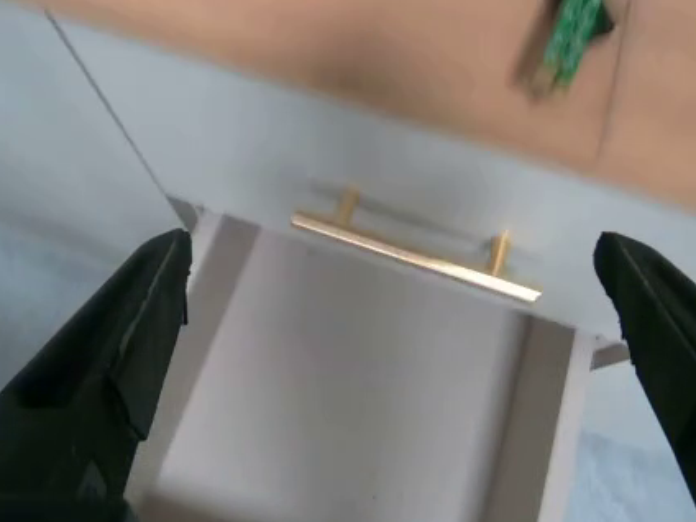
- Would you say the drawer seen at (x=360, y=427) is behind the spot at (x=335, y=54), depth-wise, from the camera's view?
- yep
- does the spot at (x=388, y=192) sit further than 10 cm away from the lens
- yep
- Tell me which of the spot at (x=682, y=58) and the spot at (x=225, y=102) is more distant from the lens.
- the spot at (x=225, y=102)
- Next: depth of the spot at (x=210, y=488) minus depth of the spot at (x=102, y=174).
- 8.7 cm
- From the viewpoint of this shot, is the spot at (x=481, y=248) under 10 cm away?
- nope
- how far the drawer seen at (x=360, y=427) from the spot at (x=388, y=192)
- 31.7 cm
